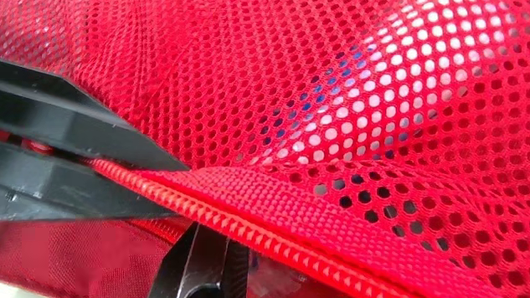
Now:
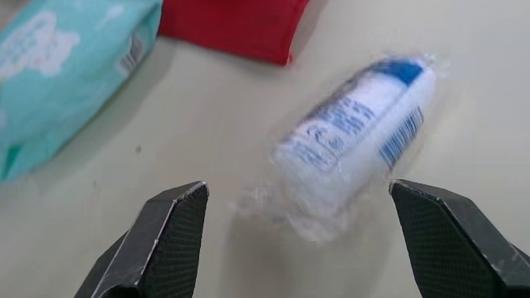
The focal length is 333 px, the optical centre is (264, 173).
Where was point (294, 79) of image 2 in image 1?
out of view
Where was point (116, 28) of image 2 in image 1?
out of view
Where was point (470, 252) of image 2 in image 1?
on the gripper
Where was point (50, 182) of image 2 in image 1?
out of view
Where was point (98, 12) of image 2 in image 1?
out of view
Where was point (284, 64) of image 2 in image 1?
out of view
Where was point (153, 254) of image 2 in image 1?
on the gripper
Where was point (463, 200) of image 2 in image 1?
on the gripper
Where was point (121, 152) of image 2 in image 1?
out of view
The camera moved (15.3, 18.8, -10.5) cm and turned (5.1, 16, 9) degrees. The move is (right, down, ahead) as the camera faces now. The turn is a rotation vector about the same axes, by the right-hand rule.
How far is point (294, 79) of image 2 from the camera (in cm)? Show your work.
In image 1: out of view, so can't triangulate
Estimated depth ≈ 15.1 cm
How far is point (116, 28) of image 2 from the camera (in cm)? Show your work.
In image 1: out of view, so can't triangulate
Estimated depth ≈ 14.2 cm
